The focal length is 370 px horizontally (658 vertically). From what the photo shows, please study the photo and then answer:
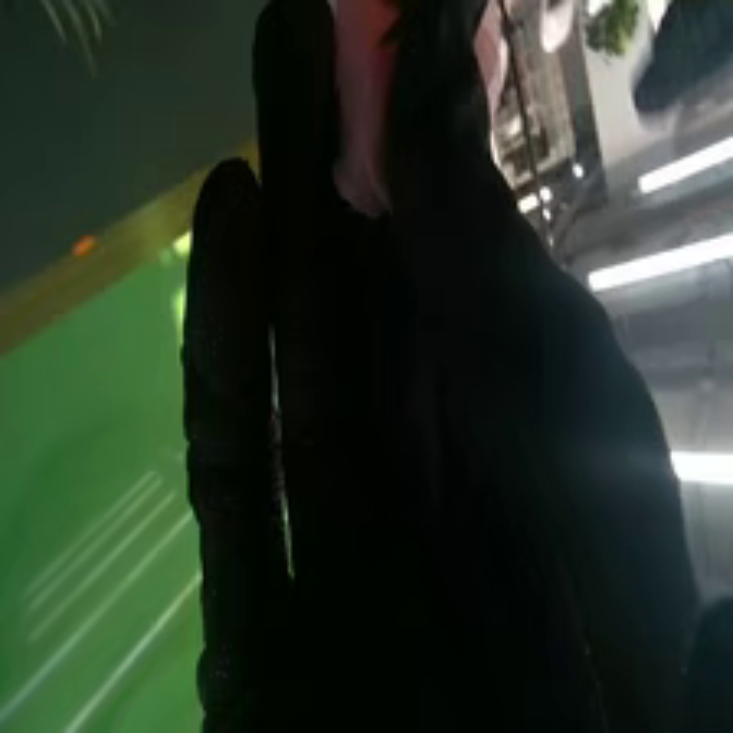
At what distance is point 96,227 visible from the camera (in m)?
0.231
